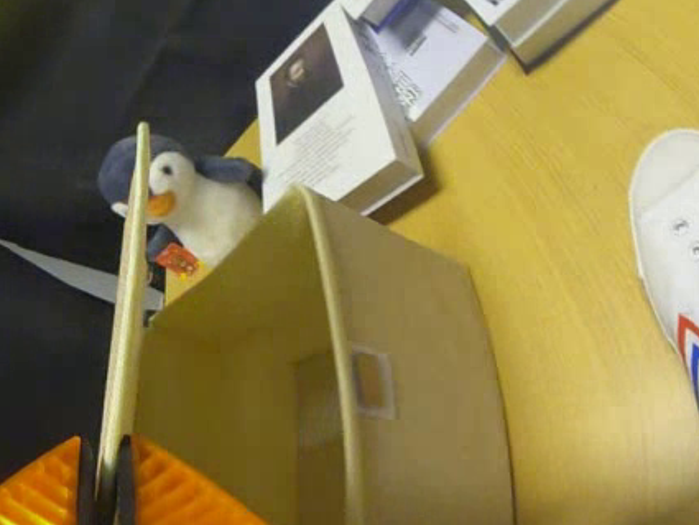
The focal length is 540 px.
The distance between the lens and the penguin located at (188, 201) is 54 centimeters.
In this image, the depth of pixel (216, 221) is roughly 56 centimeters.
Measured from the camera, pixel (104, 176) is 51 centimeters away.
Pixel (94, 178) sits 91 centimeters from the camera.
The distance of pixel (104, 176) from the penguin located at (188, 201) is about 9 centimeters.
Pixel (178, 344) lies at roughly 40 centimeters from the camera.
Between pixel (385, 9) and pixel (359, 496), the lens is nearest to pixel (359, 496).
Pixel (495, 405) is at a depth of 34 centimeters.
